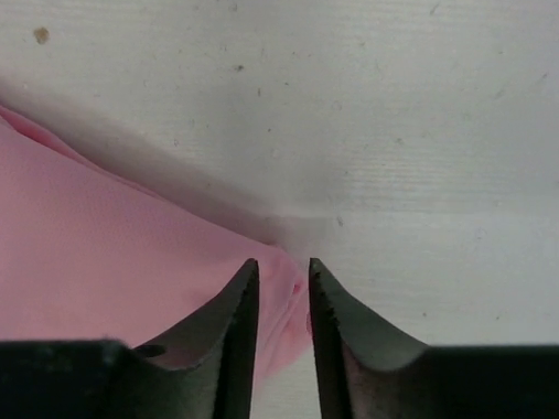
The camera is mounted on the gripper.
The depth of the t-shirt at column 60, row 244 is 0.17 metres.
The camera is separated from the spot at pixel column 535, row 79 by 0.15 metres.
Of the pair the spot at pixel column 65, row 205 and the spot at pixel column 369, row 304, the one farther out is the spot at pixel column 369, row 304.
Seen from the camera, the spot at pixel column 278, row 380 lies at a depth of 0.22 metres.
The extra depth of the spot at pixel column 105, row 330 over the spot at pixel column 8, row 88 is 0.03 metres.
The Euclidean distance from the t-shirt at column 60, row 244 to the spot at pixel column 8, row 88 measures 0.06 metres.
